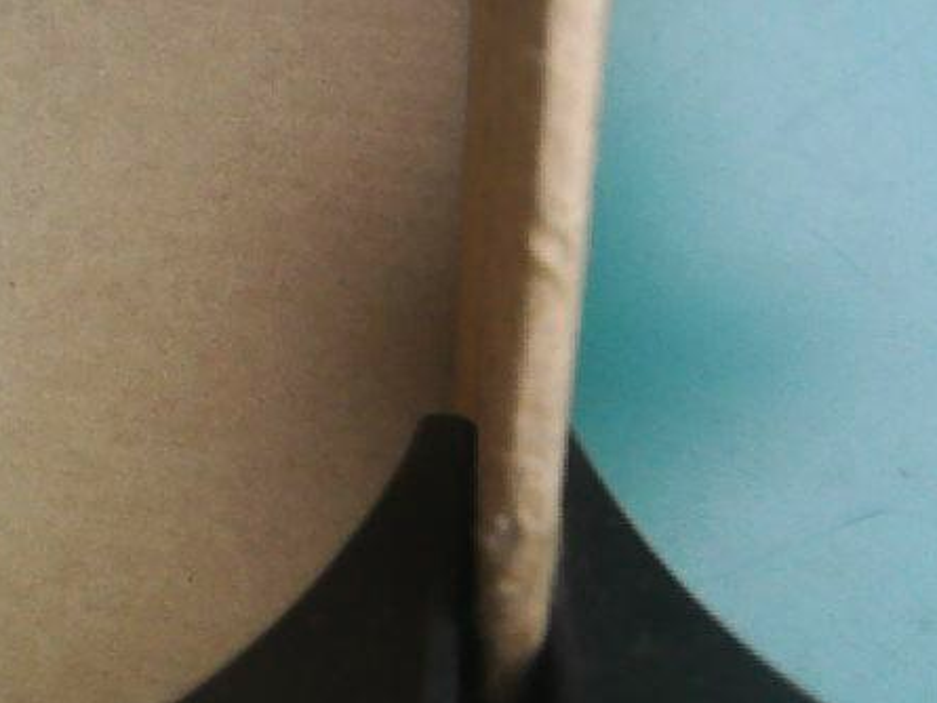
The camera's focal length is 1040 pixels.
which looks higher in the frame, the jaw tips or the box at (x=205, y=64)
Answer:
The box at (x=205, y=64) is higher in the frame.
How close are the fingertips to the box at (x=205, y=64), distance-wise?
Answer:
9.5 cm from the fingertips.
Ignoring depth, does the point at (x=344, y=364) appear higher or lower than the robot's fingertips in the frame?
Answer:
In the frame, the point at (x=344, y=364) appears higher than the robot's fingertips.
